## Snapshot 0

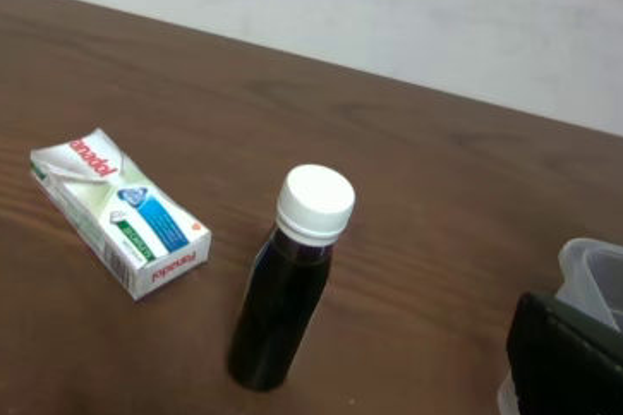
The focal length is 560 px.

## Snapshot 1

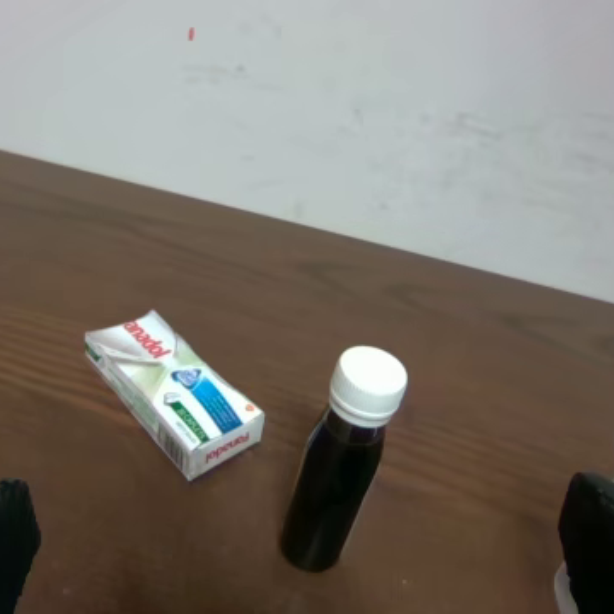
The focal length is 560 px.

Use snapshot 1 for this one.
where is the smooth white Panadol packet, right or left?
left
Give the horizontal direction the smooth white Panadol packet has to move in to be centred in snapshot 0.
right
